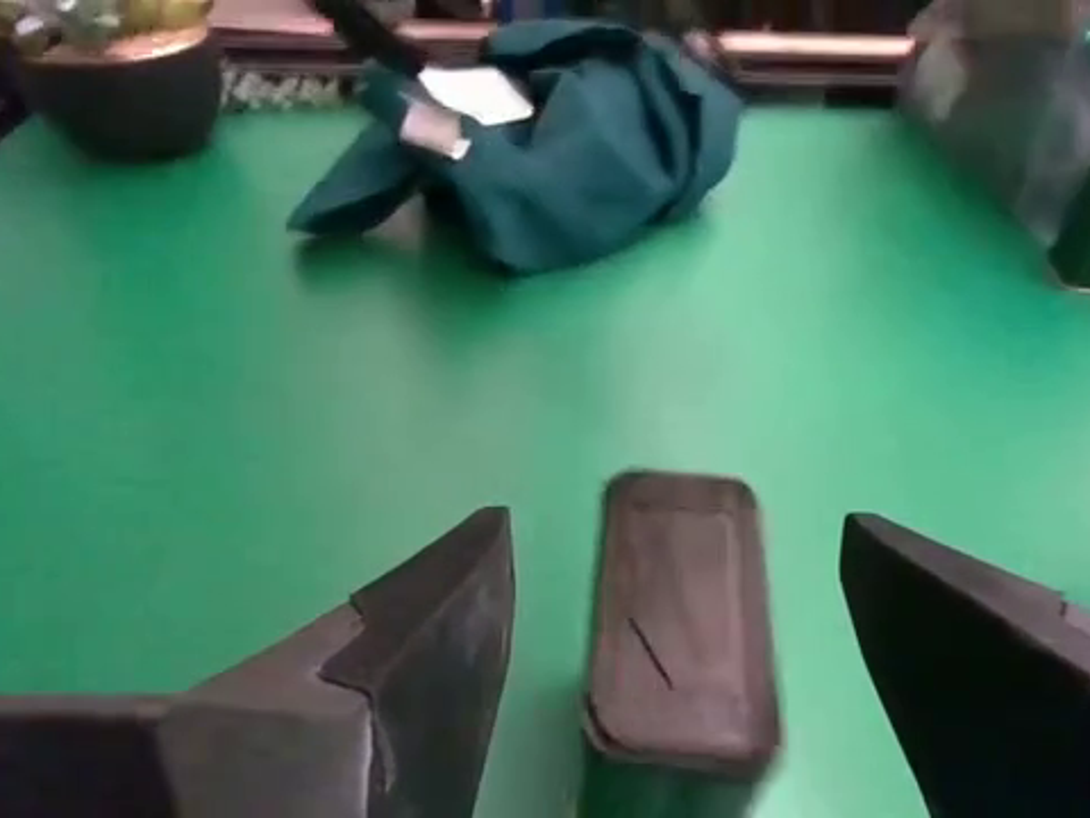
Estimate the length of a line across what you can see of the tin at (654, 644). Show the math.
Physical span ≈ 3.0 cm
Edge pixels: (588, 643), (772, 648)
Span in pixels = √((772 - 588)² + (648 - 643)²) = 184 px
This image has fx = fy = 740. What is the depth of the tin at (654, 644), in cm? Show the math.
Depth = focal length × physical span / span in pixels = 740 × 3.0 / 184 = 12.1 cm
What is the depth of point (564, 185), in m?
0.337
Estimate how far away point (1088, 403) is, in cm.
31.0
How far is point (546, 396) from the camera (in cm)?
28.8
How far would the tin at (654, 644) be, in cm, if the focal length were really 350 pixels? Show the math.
Depth = focal length × physical span / span in pixels = 350 × 3.0 / 184 = 5.7 cm
